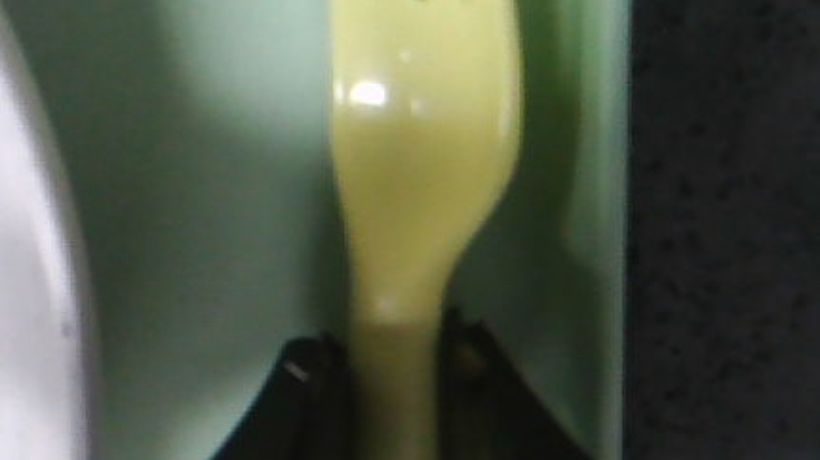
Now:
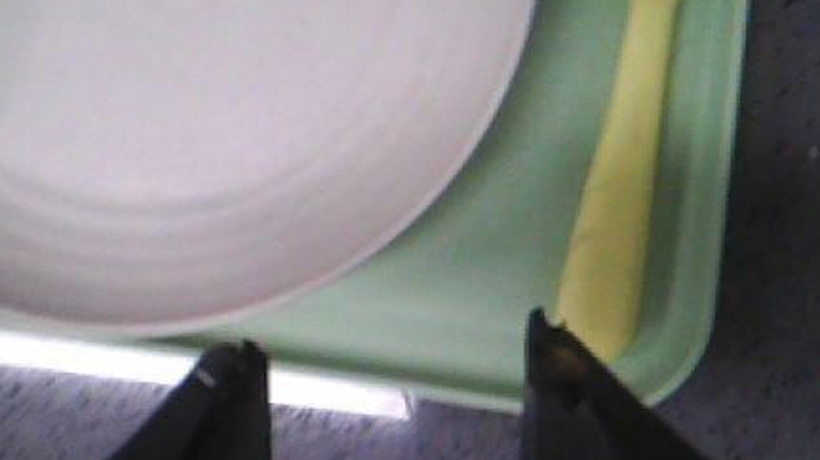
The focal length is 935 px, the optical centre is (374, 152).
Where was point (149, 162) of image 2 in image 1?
out of view
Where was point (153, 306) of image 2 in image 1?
out of view
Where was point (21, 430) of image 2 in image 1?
out of view
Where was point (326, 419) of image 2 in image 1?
out of view
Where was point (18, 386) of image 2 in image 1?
out of view
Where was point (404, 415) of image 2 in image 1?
out of view
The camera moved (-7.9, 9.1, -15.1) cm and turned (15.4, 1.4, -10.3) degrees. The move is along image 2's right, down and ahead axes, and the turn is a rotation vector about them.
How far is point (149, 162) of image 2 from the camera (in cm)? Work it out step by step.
Same point in image 1: out of view, so can't triangulate
Depth by eye ≈ 27.4 cm
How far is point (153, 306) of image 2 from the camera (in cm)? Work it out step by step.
Same point in image 1: out of view, so can't triangulate
Depth by eye ≈ 24.9 cm
